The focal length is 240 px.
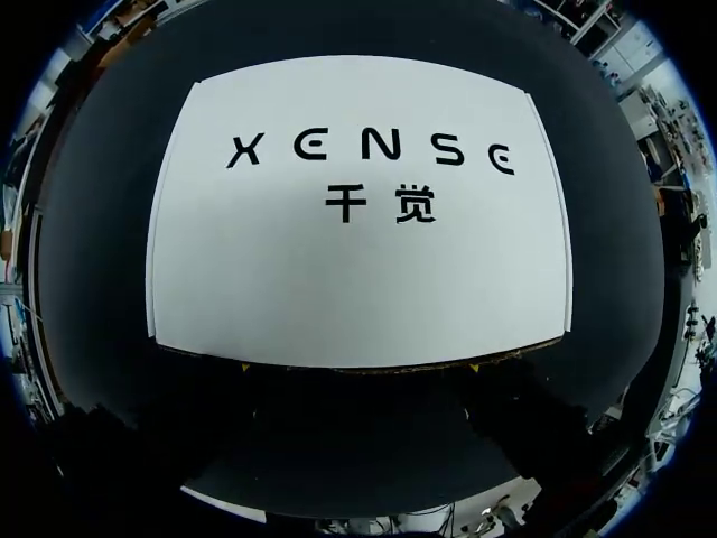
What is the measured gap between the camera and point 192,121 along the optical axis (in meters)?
0.074

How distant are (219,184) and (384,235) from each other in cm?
6.2

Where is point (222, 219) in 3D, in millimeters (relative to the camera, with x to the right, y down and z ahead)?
(-48, -15, 71)

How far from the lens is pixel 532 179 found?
0.263 ft

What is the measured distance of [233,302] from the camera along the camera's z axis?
69 mm

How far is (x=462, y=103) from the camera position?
82 millimetres

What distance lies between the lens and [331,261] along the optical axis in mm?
71

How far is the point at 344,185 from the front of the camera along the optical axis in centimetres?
7.4

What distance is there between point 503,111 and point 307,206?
0.106 meters

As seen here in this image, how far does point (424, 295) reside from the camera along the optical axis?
7.2 centimetres

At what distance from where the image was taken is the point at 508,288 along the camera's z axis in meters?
0.075

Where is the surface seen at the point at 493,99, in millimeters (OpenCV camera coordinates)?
(67, -83, 84)

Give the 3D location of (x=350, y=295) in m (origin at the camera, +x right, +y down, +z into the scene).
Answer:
(-0.003, 0.010, 0.071)

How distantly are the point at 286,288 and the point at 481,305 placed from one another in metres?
0.065

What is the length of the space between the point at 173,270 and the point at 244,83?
0.088 meters

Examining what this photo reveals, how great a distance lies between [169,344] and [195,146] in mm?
82

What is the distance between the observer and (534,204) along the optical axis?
7.9cm

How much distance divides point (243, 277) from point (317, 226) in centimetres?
2.9
